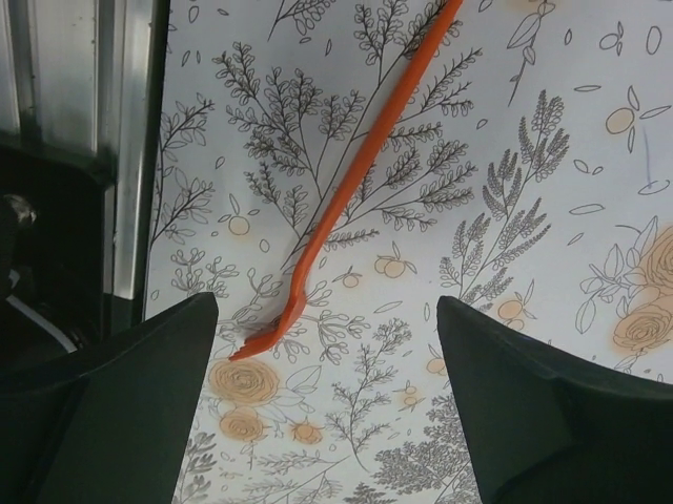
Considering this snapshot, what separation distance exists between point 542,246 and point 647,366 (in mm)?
102

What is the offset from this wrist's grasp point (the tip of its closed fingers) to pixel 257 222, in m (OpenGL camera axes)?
(-0.029, 0.032, -0.024)

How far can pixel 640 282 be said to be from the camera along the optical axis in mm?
183

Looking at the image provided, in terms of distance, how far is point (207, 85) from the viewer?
5.72 inches

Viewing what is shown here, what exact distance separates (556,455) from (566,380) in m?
0.013

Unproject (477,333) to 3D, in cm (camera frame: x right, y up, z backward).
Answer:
(4.0, -2.1, -10.9)

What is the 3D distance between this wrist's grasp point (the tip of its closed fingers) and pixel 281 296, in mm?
49

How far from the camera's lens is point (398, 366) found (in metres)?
0.216

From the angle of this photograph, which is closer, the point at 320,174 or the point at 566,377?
the point at 566,377

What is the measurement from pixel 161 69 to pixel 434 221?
0.118 meters

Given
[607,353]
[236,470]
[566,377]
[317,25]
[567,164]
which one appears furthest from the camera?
[236,470]

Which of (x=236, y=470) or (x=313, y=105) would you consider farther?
(x=236, y=470)

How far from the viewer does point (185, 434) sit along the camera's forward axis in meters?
0.124

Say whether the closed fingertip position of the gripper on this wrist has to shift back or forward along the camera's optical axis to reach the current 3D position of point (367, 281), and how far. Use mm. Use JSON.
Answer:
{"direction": "forward", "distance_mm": 38}

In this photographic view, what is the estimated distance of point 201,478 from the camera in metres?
0.280

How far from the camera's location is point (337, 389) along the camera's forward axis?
227 millimetres

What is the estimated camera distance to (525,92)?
14.3 centimetres

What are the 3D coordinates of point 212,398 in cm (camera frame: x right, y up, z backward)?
(-6.6, -8.2, -23.5)

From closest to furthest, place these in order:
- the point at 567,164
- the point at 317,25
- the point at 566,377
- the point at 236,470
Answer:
the point at 566,377 → the point at 317,25 → the point at 567,164 → the point at 236,470

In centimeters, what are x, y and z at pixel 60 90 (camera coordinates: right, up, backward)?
(-9.7, 6.0, -14.8)

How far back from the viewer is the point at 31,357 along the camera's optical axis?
0.174m

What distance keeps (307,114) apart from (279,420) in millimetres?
177

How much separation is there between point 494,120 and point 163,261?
0.489 feet

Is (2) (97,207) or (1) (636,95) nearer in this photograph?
(1) (636,95)

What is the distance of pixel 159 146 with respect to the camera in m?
0.158

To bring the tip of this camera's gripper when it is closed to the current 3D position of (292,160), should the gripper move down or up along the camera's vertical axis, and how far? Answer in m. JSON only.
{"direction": "up", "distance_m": 0.055}

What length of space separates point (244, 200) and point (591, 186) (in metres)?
0.138
